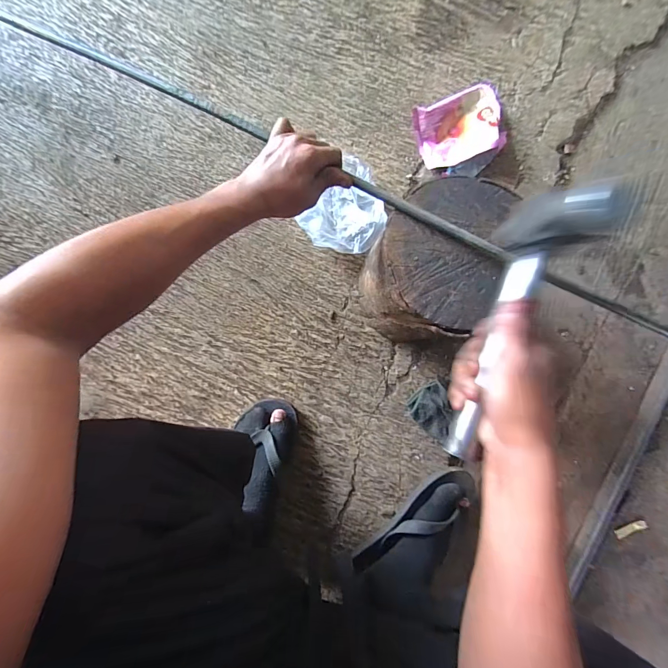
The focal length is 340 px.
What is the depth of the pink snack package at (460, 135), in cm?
59.8
